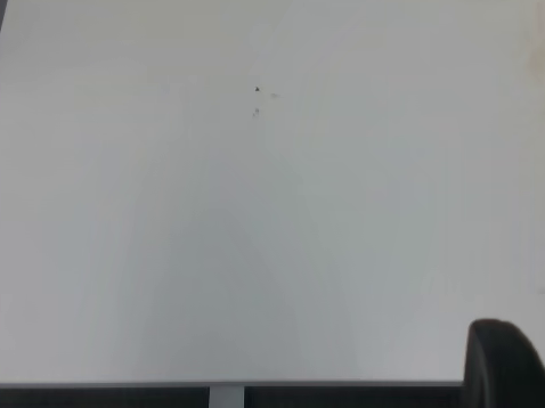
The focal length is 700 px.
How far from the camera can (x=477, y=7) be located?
60.0cm

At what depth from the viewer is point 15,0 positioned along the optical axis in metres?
0.63

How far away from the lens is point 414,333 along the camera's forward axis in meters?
0.47

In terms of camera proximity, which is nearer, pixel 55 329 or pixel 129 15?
pixel 55 329

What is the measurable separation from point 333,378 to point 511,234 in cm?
16.8

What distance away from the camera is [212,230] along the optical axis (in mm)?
517

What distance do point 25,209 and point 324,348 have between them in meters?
0.25

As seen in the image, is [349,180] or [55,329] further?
[349,180]

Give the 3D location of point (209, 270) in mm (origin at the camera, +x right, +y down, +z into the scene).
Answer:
(-45, 48, 503)

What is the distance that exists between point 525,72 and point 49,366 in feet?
1.40

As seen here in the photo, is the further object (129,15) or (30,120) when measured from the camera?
(129,15)

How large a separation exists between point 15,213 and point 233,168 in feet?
0.54

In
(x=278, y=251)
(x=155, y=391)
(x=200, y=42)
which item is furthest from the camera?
(x=155, y=391)

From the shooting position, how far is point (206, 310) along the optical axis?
49.0cm

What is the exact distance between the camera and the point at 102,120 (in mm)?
566

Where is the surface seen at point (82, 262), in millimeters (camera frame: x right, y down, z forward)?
(-137, 42, 511)

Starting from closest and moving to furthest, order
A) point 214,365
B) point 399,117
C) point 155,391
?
point 214,365
point 399,117
point 155,391

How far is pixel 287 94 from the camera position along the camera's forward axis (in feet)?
1.87

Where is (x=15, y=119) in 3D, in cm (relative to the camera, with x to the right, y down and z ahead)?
(-20.4, -6.8, 57.1)

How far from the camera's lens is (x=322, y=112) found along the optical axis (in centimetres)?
55.9

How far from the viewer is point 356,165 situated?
53.5 centimetres

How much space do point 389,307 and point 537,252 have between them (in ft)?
0.38

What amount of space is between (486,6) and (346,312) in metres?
0.30
